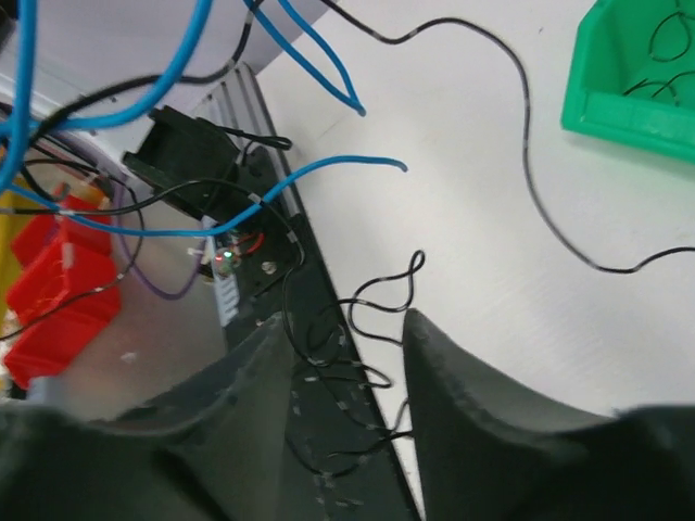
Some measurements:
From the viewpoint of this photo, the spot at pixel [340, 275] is 16.7in away.
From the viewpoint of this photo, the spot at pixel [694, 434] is 1.2in away.
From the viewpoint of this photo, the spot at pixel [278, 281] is 18.3in away.
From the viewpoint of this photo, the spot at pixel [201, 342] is 19.5in away.
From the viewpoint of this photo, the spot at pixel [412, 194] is 16.4in away.
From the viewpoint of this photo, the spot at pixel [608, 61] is 12.1in away.
